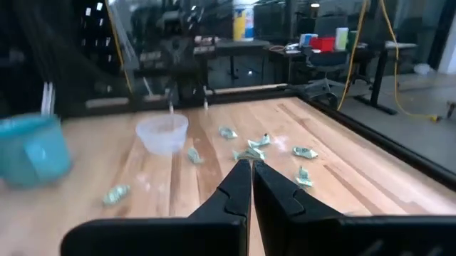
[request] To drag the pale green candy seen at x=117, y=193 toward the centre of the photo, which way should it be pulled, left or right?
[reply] right
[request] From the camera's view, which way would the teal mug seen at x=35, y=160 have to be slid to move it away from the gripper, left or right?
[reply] left
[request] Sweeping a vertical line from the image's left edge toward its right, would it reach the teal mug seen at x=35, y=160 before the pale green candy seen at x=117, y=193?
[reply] yes
